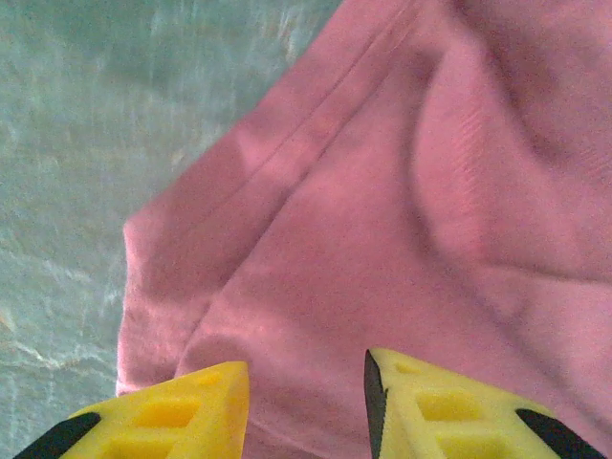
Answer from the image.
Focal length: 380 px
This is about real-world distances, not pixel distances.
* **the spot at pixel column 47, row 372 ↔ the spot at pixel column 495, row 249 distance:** 0.16 m.
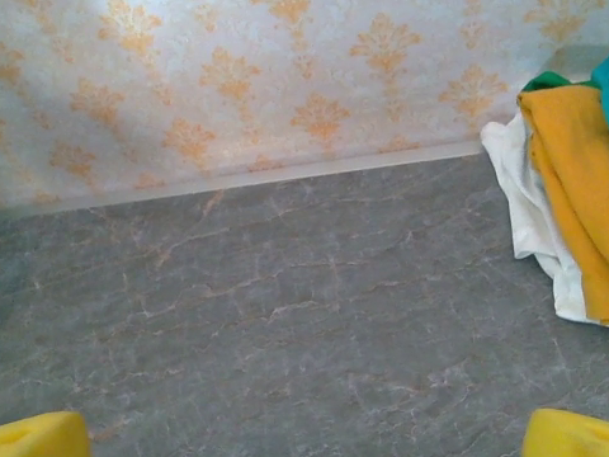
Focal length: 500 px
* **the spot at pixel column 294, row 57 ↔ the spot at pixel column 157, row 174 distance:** 0.22 m.
